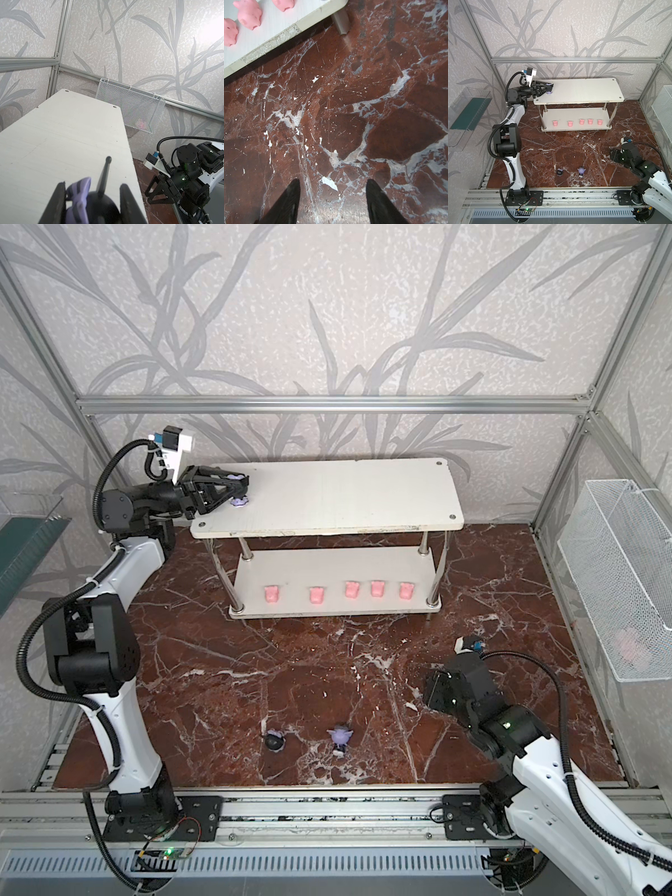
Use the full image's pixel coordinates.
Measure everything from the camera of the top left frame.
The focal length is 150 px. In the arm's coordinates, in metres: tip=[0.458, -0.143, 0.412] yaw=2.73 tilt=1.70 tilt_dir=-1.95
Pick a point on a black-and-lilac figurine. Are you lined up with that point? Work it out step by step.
Black-and-lilac figurine: pixel (80, 201)
Where the gripper would land if lowered straight down: (95, 192)
Gap right in the image ≈ -0.010 m
Gap up in the image ≈ -0.014 m
Image right, in the arm's axes = (cos(yaw), sin(yaw)) = (cos(2.73), sin(2.73)) = (-0.916, 0.400)
Image up, in the arm's axes = (-sin(yaw), cos(yaw)) = (-0.400, -0.916)
Move = gap right × image right + gap up × image up = -0.010 × (-0.916, 0.400) + (-0.014) × (-0.400, -0.916) = (0.015, 0.009) m
Target = tip + move = (0.458, -0.143) + (0.015, 0.009) = (0.473, -0.134) m
Distance to move = √(0.015² + 0.009²) = 0.017 m
Lined up (within 0.02 m)? 0.017 < 0.02, so yes
